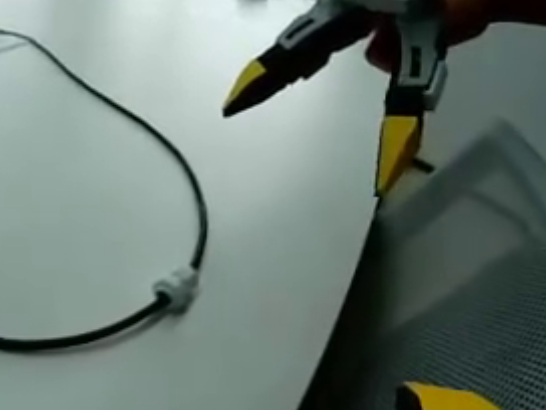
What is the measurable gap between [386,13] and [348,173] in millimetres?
251

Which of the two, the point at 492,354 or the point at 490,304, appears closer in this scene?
the point at 492,354

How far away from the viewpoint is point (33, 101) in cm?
42.8

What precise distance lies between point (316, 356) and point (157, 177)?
0.708 ft

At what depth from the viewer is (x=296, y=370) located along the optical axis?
0.873ft

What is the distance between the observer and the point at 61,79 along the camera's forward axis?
0.494 metres

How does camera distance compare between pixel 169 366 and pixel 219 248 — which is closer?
pixel 169 366

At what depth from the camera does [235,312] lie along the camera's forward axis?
0.289m

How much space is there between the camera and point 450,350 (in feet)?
0.832

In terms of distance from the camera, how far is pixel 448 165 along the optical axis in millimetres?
387

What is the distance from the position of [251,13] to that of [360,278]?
1.021 metres

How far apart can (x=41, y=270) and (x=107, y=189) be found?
4.28 inches

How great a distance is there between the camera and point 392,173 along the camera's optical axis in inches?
10.35

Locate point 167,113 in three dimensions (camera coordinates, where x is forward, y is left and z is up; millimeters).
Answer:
(494, 125, 111)

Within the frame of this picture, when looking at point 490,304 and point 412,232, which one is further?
point 412,232

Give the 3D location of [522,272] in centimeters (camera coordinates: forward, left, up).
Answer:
(25.1, -17.3, -4.4)

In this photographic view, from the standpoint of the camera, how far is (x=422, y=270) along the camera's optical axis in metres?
0.350

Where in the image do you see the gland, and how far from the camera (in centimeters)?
[173, 292], 26.6 centimeters
